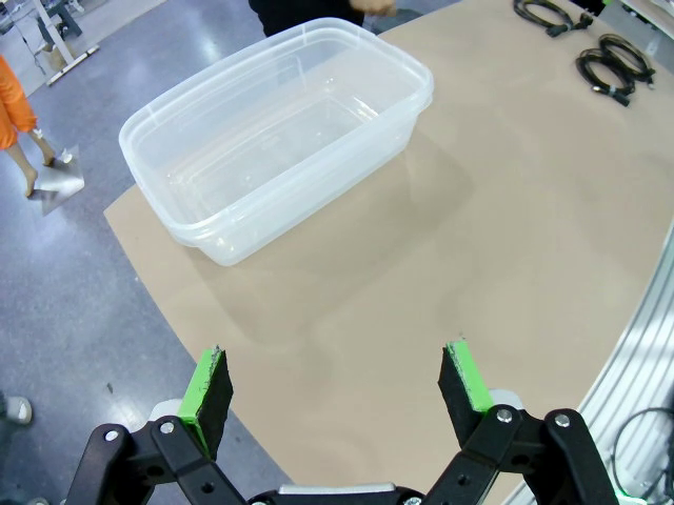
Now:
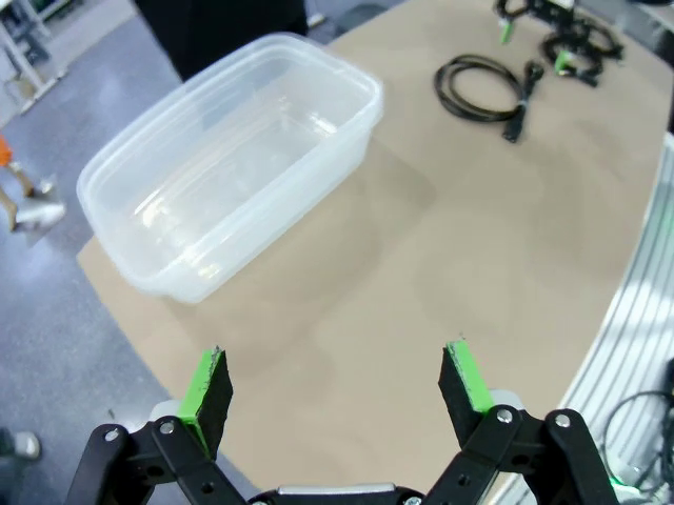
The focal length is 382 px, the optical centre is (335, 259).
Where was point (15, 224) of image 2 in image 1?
[32, 191]
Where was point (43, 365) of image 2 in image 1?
[46, 334]
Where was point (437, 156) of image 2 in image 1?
[476, 150]
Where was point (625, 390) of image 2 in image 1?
[635, 405]
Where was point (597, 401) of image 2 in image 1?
[608, 414]
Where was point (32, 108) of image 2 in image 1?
[59, 81]
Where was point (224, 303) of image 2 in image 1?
[256, 270]
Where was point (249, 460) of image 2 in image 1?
[265, 431]
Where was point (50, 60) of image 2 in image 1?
[81, 36]
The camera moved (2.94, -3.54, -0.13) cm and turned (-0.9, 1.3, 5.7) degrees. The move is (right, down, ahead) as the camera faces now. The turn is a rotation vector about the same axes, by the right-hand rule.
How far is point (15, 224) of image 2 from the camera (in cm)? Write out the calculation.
Same point in image 1: (32, 191)
Lens distortion: too large to triangulate
Depth ≈ 162.0 cm
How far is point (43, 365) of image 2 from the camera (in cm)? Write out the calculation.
Same point in image 1: (46, 334)
Lens distortion: too large to triangulate
Depth ≈ 130.1 cm
